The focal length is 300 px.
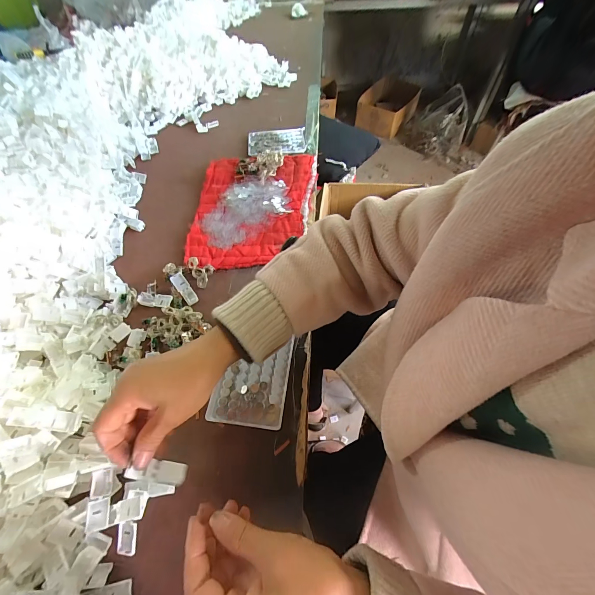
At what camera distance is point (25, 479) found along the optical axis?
11.86 inches

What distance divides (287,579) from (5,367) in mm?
379

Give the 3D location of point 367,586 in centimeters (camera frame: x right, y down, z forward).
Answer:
(5.1, 21.1, 21.7)

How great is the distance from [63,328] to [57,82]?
66.4 centimetres

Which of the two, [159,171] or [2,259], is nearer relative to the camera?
[2,259]

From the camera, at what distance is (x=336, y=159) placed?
38.95 inches

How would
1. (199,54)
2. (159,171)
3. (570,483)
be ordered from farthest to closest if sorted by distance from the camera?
(199,54) → (159,171) → (570,483)

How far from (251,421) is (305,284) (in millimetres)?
185

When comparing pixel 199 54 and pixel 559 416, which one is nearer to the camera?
pixel 559 416

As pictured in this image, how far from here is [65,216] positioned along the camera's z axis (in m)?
0.476

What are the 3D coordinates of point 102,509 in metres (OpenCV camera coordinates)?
(-0.202, 0.220, 0.308)

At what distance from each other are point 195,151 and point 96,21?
0.970m

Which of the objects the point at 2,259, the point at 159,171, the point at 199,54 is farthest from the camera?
the point at 199,54

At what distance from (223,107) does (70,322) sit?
2.248 ft

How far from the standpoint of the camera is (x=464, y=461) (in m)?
0.214

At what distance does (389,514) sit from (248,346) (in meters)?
0.327

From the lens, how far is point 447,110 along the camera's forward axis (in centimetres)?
178.5

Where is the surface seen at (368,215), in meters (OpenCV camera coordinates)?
(0.075, -0.086, 0.313)

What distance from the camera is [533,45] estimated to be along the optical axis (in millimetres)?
1244

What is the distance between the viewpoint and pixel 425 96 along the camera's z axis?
2.019m

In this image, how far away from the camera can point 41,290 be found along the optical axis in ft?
1.395

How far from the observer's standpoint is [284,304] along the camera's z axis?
11.74 inches

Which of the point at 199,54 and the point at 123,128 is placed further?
the point at 199,54
